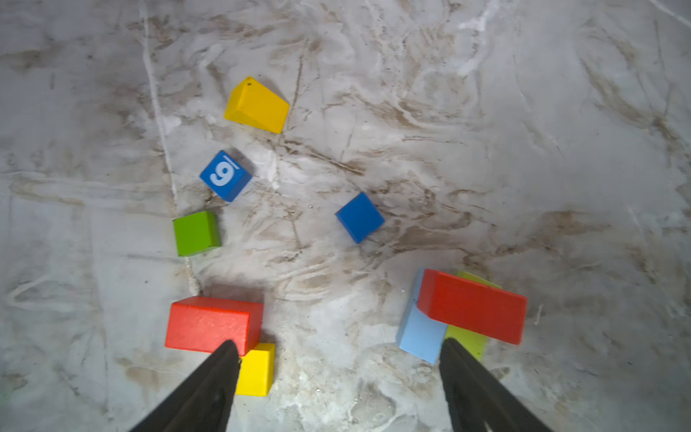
**Could you estimate how far the green cube at pixel (197, 233) is from the camera? I need it in mm. Reply in plain English.**
I'd estimate 200 millimetres.

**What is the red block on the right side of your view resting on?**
A light blue block and a lime-green block.

**Compute the depth of the red brick at pixel (213, 324) in camera coordinates. I need it in mm. Reply in plain English.**
About 176 millimetres from the camera.

**Can you tell how far the yellow cube at pixel (256, 368) is from the camera? I need it in mm. Reply in plain English.**
Its depth is about 185 millimetres.

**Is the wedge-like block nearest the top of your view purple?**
No, the wedge-like block nearest the top of the view is yellow.

**What is the distance between the camera and the yellow wedge at pixel (257, 106)? I need it in mm. Reply in plain English.**
Approximately 208 millimetres.

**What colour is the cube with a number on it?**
The cube with a number on it is blue.

